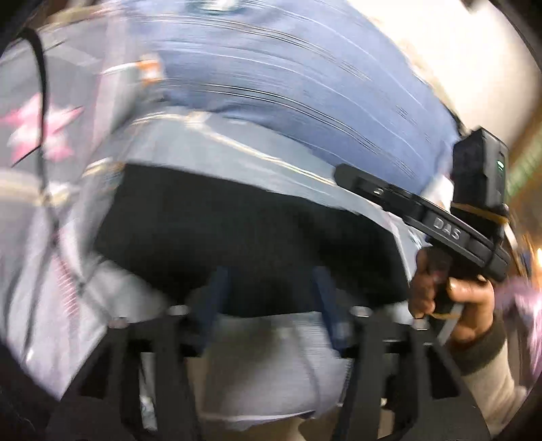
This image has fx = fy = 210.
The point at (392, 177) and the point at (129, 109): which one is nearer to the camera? point at (129, 109)
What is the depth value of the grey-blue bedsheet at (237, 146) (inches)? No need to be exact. 13
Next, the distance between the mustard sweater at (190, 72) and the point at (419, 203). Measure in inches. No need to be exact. no mustard sweater visible
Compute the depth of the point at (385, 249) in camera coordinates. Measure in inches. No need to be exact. 11
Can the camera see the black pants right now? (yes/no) yes
